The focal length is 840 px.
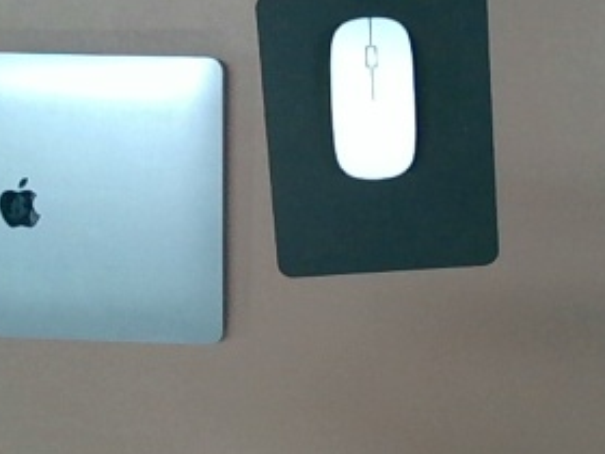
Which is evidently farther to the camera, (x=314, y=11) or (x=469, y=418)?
(x=469, y=418)

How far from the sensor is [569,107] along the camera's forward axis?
59.4cm

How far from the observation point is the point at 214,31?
0.605 m

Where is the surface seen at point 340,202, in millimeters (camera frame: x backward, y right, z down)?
(-618, 29, -19)

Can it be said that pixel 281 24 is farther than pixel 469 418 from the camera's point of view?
No

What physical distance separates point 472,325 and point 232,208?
0.656 ft

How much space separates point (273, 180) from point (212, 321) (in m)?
0.115

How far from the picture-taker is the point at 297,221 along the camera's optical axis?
24.53 inches

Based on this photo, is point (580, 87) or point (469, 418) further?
point (469, 418)

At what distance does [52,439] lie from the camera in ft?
2.196

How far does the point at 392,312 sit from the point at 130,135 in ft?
0.762

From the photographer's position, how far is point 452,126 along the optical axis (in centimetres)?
60.3

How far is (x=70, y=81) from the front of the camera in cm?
61.0

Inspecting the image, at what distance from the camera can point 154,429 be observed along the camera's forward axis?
0.661 m

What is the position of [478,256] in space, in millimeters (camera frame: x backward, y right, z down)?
(-618, 131, 21)

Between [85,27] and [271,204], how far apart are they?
185 mm

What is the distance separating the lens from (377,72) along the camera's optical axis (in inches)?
22.74

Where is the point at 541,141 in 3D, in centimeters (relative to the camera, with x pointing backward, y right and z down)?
(-59.9, 17.4, -6.2)

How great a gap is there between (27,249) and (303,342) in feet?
0.712

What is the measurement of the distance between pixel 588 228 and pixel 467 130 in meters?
0.116

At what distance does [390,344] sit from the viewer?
63.5 centimetres
